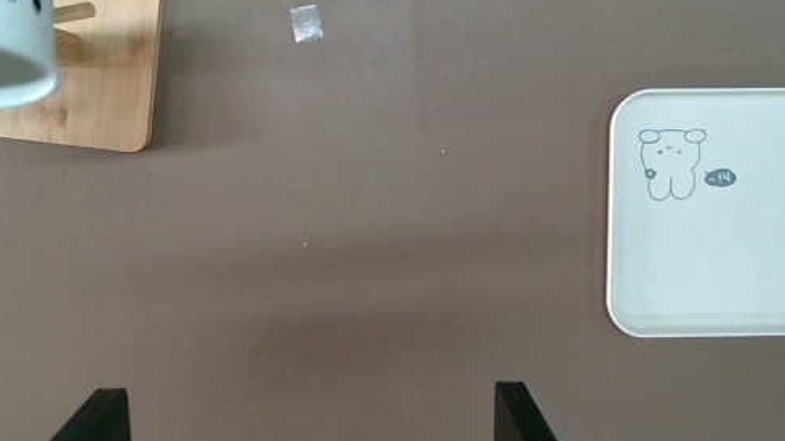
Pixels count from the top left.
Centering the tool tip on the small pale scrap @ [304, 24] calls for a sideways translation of 3.5 cm left.
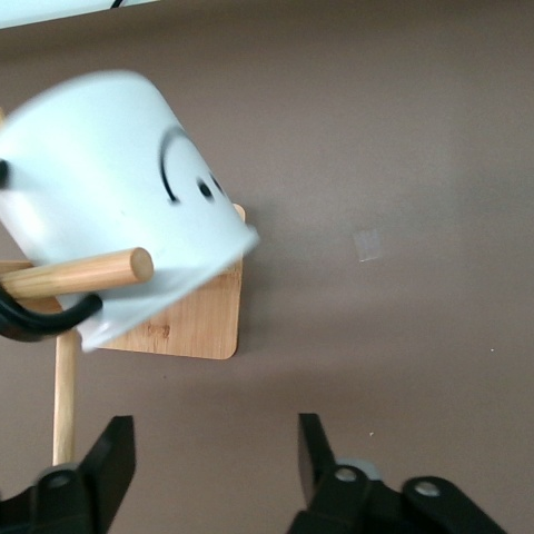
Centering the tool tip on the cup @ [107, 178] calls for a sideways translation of 3.6 cm left.
